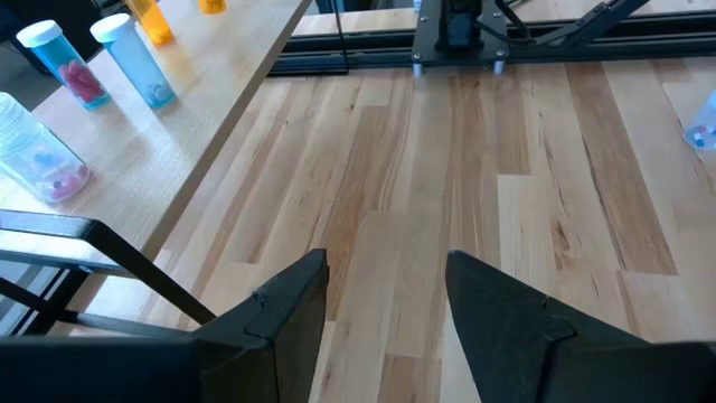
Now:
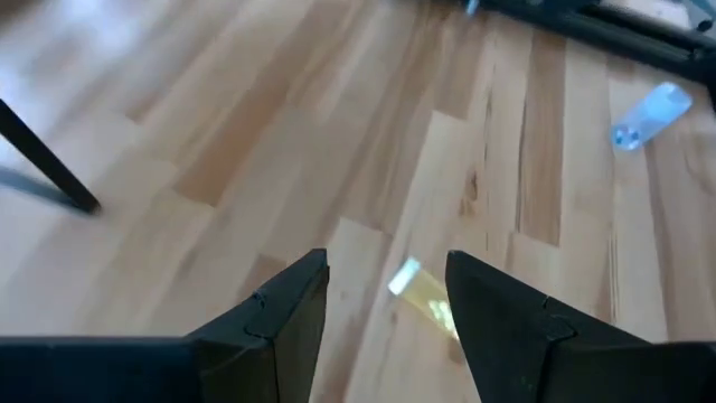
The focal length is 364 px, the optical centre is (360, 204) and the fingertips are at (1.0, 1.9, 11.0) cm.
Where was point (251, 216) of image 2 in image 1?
[368, 321]
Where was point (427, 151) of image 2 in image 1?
[504, 216]
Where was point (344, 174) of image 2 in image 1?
[435, 260]
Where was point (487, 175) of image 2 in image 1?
[570, 219]
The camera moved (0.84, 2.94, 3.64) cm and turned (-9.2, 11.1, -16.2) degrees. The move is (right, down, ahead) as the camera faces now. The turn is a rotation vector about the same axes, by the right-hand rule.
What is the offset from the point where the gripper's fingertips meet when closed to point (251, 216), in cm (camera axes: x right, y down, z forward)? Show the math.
Same point in image 1: (368, 321)
Lens distortion: small
Corrected for the turn = (368, 321) rotated by (9.2, -11.1, 16.2) degrees = (274, 249)
Parallax in y = 249 - 216 = 33 px
Pixels from centre = 249 - 204 = 45 px
Depth = (focal length · move down - pixels from centre · move ahead) / parallax = (364 · 2.94 - 45 · 3.64) / 33 = (1070.16 - 163.8) / 33 = 906.36 / 33 = 27.5 cm
Right of the camera = (x - centre x) · depth / focal length = (251 - 360) · 27.5 / 364 = -8.2 cm
Down from the camera = (y - centre y) · depth / focal length = (216 - 204) · 27.5 / 364 = 0.9 cm
Offset = (right, down, depth) - fingertips = (-8.2, 0.9, 27.5) - (1.0, 1.9, 11.0) = (-9.2, -1.0, 16.5) cm
Between the fingers? no
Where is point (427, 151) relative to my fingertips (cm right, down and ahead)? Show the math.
Same point in image 1: (504, 216)
Lens distortion: small
Corrected for the turn = (504, 216) rotated by (9.2, -11.1, 16.2) degrees = (428, 187)
Parallax in y = 187 - 151 = 36 px
Pixels from centre = 187 - 204 = -17 px
Depth = (focal length · move down - pixels from centre · move ahead) / parallax = (364 · 2.94 - (-17) · 3.64) / 36 = (1070.16 - (-61.88)) / 36 = 1132.04 / 36 = 31.4 cm
Right of the camera = (x - centre x) · depth / focal length = (427 - 360) · 31.4 / 364 = 5.8 cm
Down from the camera = (y - centre y) · depth / focal length = (151 - 204) · 31.4 / 364 = -4.6 cm
Offset = (right, down, depth) - fingertips = (5.8, -4.6, 31.4) - (1.0, 1.9, 11.0) = (4.8, -6.5, 20.4) cm
Between the fingers? no
